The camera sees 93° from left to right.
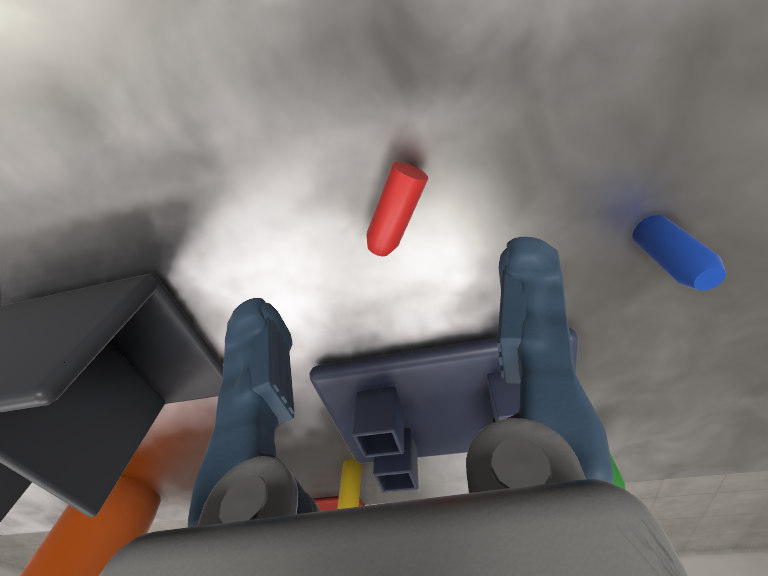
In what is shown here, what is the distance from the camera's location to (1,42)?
5.97 inches

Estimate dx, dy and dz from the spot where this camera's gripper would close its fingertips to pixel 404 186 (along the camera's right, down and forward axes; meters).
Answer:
(0.008, -0.048, 0.041)

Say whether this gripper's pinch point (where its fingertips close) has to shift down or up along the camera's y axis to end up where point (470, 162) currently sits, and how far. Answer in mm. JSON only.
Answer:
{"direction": "up", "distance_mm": 62}

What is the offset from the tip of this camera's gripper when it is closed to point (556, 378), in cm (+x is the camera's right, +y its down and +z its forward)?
(3.3, 1.6, -5.1)

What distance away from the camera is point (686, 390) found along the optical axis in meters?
0.266

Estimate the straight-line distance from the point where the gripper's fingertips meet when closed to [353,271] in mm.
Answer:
93

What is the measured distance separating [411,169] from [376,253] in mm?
45

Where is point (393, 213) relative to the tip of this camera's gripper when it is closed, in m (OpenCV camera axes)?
(0.003, -0.037, 0.049)

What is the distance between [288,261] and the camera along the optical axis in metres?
0.211

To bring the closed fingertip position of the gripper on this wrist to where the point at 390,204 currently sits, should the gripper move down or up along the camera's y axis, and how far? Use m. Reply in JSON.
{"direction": "up", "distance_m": 0.041}

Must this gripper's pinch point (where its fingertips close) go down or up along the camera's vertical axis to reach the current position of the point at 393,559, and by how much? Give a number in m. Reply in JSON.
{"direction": "down", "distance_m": 0.028}

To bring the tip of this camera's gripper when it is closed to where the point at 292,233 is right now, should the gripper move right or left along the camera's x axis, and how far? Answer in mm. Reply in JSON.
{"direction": "left", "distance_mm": 51}

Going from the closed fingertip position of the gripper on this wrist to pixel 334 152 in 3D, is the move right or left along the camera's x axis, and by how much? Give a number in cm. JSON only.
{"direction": "left", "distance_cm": 2.5}

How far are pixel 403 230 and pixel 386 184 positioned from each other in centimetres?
2.4

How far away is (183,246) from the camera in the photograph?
0.680ft

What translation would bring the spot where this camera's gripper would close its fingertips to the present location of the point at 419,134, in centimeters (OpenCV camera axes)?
(1.5, -7.3, 4.5)

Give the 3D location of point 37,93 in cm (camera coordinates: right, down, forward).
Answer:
(-15.5, -8.7, 16.3)

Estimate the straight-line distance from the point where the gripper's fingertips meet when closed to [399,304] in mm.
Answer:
105

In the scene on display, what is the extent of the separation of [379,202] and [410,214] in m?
0.016

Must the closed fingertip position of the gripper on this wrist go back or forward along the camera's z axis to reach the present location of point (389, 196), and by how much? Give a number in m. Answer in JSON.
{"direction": "forward", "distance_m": 0.046}
